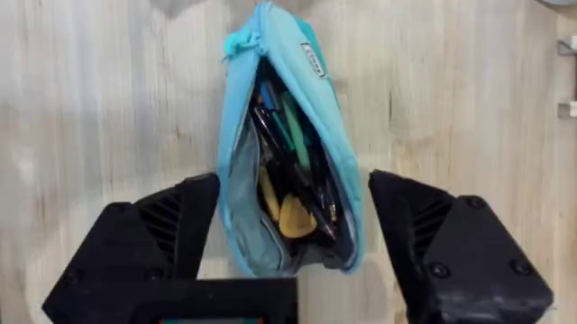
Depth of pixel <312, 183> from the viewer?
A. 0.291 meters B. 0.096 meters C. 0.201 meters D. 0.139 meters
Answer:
A
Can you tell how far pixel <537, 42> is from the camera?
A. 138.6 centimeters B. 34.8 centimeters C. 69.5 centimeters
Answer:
B
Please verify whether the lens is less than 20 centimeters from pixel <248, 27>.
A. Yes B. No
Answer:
B
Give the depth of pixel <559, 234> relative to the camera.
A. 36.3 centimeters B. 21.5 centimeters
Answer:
A
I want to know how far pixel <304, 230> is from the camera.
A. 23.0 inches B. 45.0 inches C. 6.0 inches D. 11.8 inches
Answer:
D
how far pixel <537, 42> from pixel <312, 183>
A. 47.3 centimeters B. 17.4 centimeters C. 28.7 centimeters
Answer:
C
